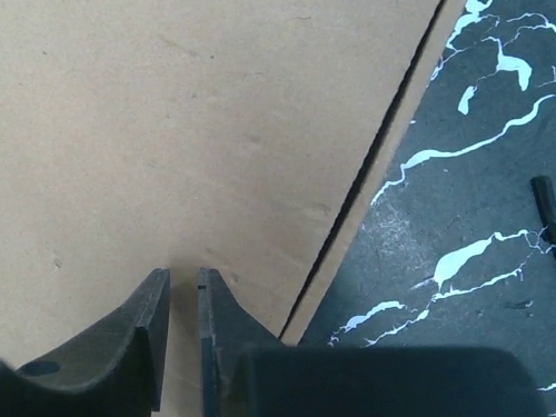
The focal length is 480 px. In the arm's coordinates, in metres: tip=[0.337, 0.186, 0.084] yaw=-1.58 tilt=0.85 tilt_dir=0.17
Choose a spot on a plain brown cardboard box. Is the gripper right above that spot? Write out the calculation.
Plain brown cardboard box: pixel (40, 122)
Spot straight below the gripper: (185, 276)
Gap right in the image ~ -0.048 m
Gap up in the image ~ 0.050 m
Image right, in the arm's axes = (cos(yaw), sin(yaw)) = (cos(-1.58), sin(-1.58)) = (-0.009, -1.000)
Image up, in the arm's axes = (-sin(yaw), cos(yaw)) = (1.000, -0.009)
Move = gap right * image right + gap up * image up = -0.048 * (-0.009, -1.000) + 0.050 * (1.000, -0.009) = (0.050, 0.048) m
Target = tip + move = (0.337, 0.186) + (0.050, 0.048) = (0.387, 0.234) m
Length of the move = sqrt(0.050**2 + 0.048**2) = 0.069 m
Lined up (within 0.02 m)? 0.069 >= 0.02, so no
